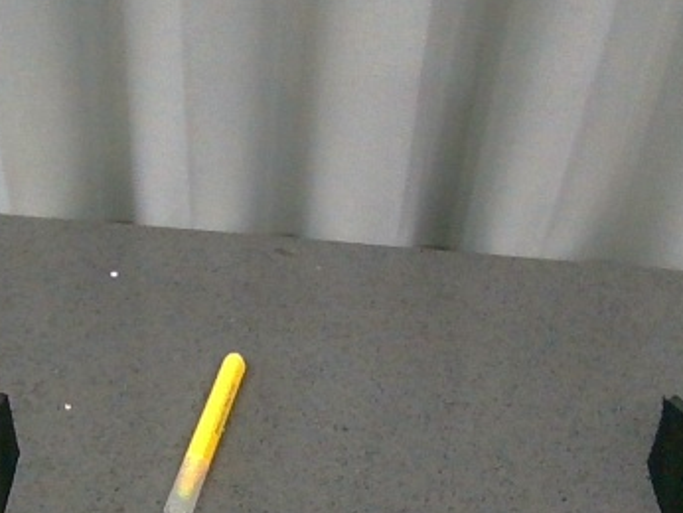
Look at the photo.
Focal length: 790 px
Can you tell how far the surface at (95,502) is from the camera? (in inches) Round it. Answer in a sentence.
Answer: The estimated depth of the surface at (95,502) from the camera is 16 in.
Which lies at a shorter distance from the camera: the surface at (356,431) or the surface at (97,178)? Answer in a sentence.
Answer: Of the surface at (356,431) and the surface at (97,178), the camera is closer to the surface at (356,431).
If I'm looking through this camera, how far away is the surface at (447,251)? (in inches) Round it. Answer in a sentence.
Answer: The depth of the surface at (447,251) is 28 in.
